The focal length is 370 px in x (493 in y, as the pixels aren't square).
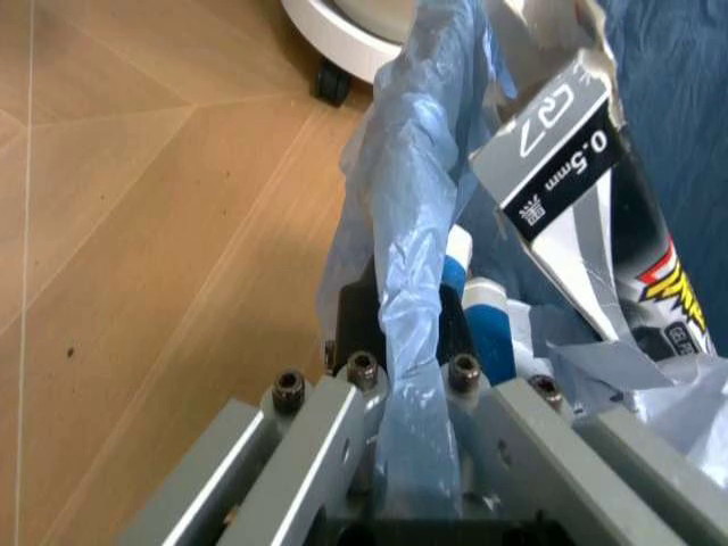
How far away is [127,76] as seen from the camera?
54.1 cm

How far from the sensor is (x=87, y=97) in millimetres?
513

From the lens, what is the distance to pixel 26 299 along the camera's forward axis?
1.310 feet

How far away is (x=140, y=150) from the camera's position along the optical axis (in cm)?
49.7

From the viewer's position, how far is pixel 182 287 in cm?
43.8

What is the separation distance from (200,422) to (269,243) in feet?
0.599

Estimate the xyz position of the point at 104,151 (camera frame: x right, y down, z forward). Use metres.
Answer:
(-0.344, -0.122, 0.487)

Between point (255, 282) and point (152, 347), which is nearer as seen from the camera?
point (152, 347)

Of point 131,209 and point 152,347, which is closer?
point 152,347

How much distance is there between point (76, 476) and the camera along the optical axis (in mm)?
351

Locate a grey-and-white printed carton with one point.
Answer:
[592,216]

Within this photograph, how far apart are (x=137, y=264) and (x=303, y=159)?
0.798 feet

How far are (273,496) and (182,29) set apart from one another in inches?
27.07

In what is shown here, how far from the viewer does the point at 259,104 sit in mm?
569

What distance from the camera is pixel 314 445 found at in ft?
0.237

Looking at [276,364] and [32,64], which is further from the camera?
[32,64]

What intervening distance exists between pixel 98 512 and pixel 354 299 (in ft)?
1.222

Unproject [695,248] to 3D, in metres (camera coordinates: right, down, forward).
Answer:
(0.170, -0.009, 0.185)
